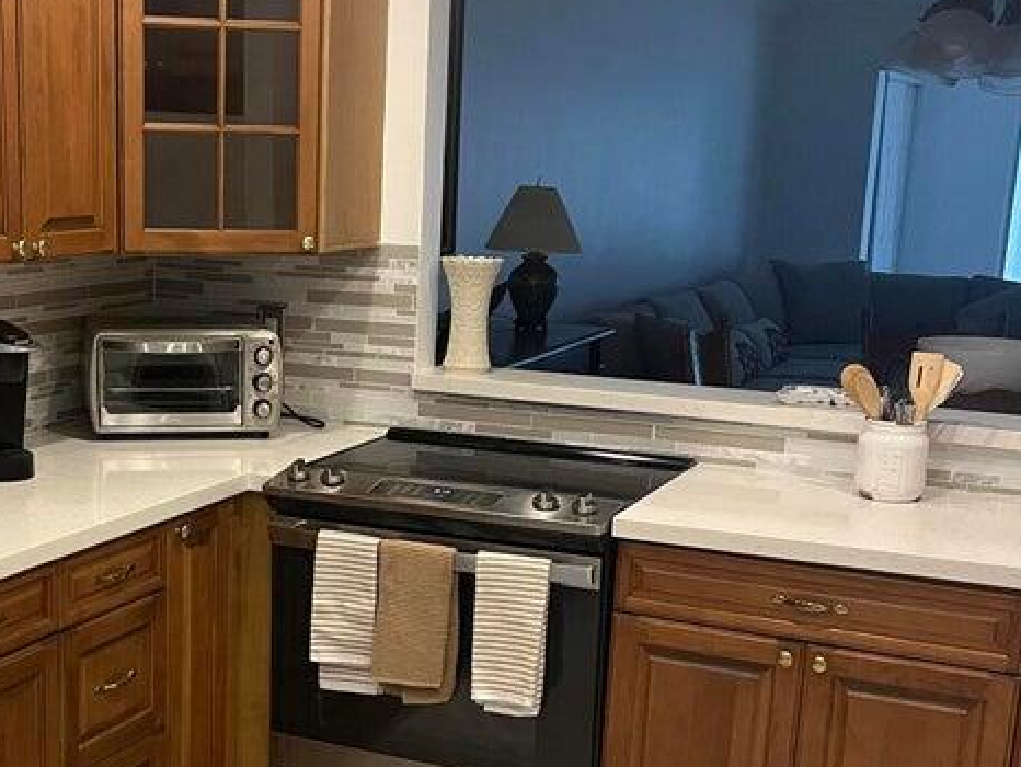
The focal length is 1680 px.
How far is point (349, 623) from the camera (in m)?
3.479
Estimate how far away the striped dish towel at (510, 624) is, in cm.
335.1
